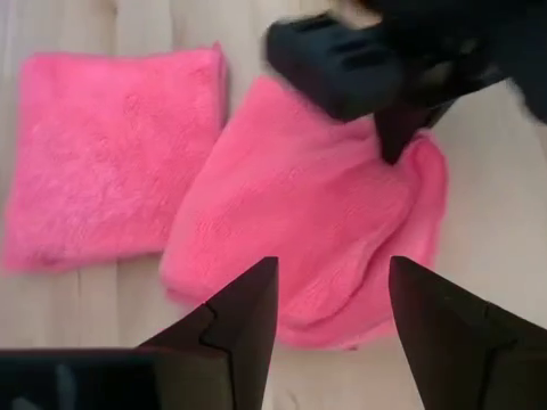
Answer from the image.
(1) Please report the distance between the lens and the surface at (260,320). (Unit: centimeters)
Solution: 7.8 cm
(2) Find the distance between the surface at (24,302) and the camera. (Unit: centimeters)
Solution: 25.5 cm
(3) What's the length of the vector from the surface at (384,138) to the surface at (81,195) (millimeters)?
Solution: 196 mm
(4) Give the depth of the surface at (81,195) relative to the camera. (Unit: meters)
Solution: 0.252 m
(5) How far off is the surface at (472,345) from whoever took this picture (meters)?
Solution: 0.062 m
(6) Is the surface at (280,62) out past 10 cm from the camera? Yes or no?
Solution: yes
